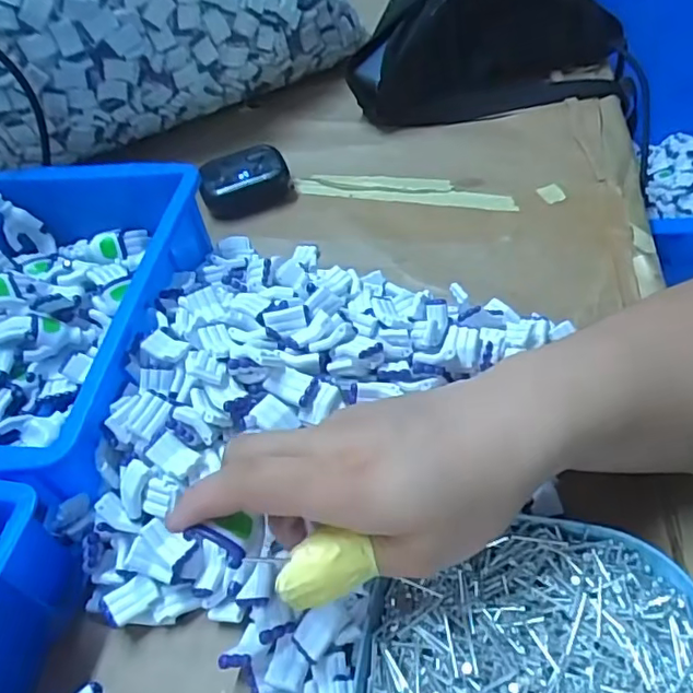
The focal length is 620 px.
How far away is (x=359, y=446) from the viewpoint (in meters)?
0.23

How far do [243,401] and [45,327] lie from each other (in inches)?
6.63

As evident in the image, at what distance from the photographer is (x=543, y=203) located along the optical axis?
474 millimetres

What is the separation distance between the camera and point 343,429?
0.24 metres

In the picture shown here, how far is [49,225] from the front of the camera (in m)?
0.48

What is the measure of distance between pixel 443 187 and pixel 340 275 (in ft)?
0.53

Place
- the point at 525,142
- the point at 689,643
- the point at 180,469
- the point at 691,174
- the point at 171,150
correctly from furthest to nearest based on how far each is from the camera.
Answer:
the point at 691,174 → the point at 171,150 → the point at 525,142 → the point at 180,469 → the point at 689,643

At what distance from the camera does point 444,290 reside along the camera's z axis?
0.42 m

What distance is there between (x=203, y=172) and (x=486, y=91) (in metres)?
0.27

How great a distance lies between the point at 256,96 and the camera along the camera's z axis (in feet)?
2.01

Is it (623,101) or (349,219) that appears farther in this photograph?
(623,101)

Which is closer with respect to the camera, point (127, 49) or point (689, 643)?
point (689, 643)

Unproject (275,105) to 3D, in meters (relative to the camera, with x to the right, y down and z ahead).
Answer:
(-0.071, -0.243, 0.620)

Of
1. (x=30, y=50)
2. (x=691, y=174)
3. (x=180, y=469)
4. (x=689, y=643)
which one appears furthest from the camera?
(x=691, y=174)

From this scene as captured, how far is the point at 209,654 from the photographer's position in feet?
0.96

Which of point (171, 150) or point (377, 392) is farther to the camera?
point (171, 150)

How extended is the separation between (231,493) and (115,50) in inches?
16.07

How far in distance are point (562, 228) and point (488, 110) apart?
0.552 feet

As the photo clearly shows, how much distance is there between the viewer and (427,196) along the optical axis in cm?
49.4

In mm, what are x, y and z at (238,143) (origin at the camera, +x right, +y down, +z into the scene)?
(-105, -198, 601)

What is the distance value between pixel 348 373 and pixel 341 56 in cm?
43.7

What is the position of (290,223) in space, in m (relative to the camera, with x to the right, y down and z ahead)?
(-0.045, -0.098, 0.489)

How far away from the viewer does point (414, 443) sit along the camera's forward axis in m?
0.23
